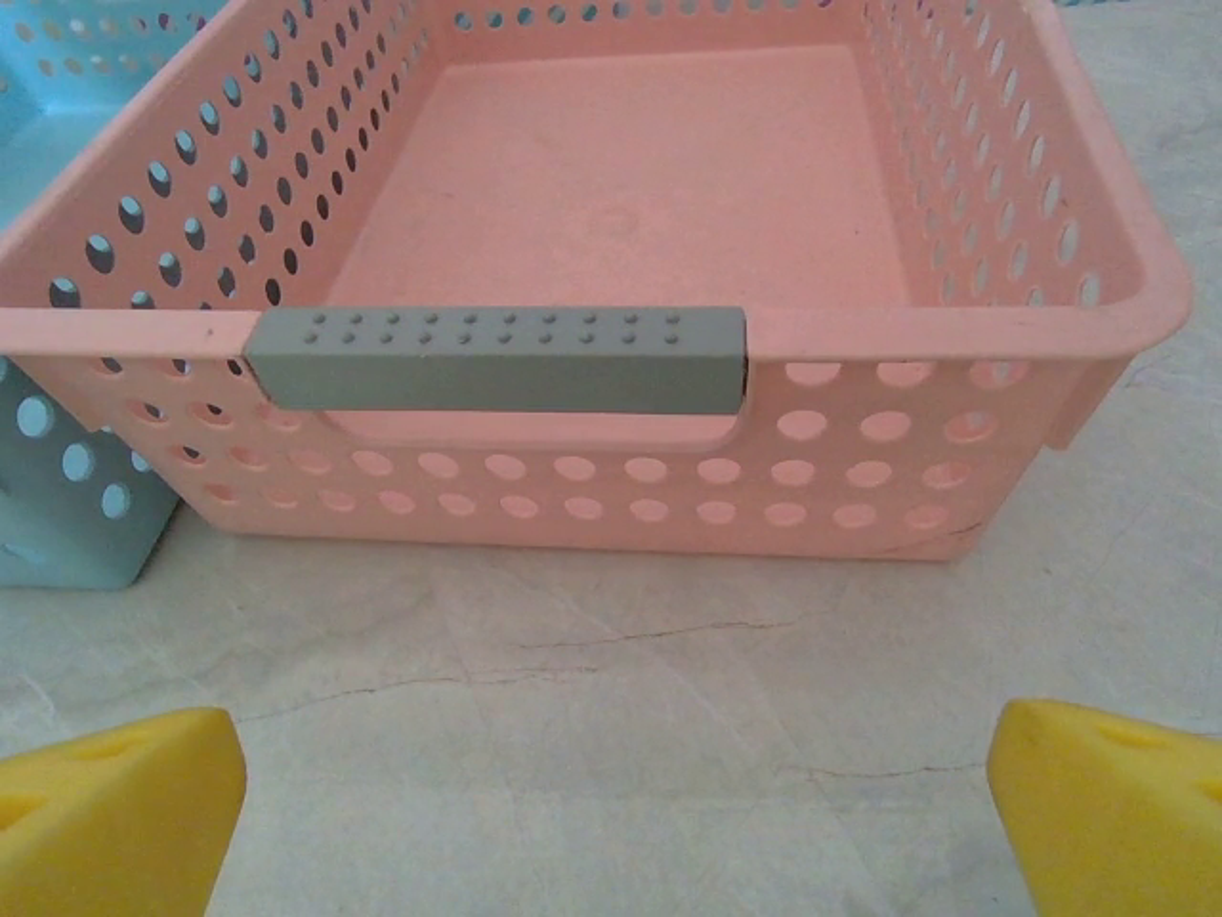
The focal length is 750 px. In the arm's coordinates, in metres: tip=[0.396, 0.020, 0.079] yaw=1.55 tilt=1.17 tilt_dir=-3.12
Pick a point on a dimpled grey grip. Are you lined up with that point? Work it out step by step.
Dimpled grey grip: pixel (497, 358)
Going straight down, the gripper lands at: (643, 869)
Gap right in the picture ≈ -0.016 m
Gap up in the picture ≈ 0.052 m
Picture right, in the arm's axes = (cos(yaw), sin(yaw)) = (cos(1.55), sin(1.55)) = (0.021, 1.000)
Picture up, in the arm's axes = (-sin(yaw), cos(yaw)) = (-1.000, 0.021)
Move = gap right · picture right + gap up · picture up = -0.016 · (0.021, 1.000) + 0.052 · (-1.000, 0.021) = (-0.052, -0.015) m
Goal = tip + move = (0.396, 0.020) + (-0.052, -0.015) = (0.344, 0.005) m
Distance to move = √((-0.052)² + (-0.015)²) = 0.054 m
Lined up (within 0.02 m)? 0.054 ≥ 0.02, so no
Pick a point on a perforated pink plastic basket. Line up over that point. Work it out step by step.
Perforated pink plastic basket: pixel (573, 469)
Going straight down, the gripper lands at: (643, 869)
Gap right in the picture ≈ -0.009 m
Gap up in the picture ≈ 0.063 m
Picture right, in the arm's axes = (cos(yaw), sin(yaw)) = (cos(1.55), sin(1.55)) = (0.021, 1.000)
Picture up, in the arm's axes = (-sin(yaw), cos(yaw)) = (-1.000, 0.021)
Move = gap right · picture right + gap up · picture up = -0.009 · (0.021, 1.000) + 0.063 · (-1.000, 0.021) = (-0.063, -0.008) m
Goal = tip + move = (0.396, 0.020) + (-0.063, -0.008) = (0.333, 0.012) m
Distance to move = √((-0.063)² + (-0.008)²) = 0.064 m
Lined up already (within 0.02 m)? 0.064 ≥ 0.02, so no
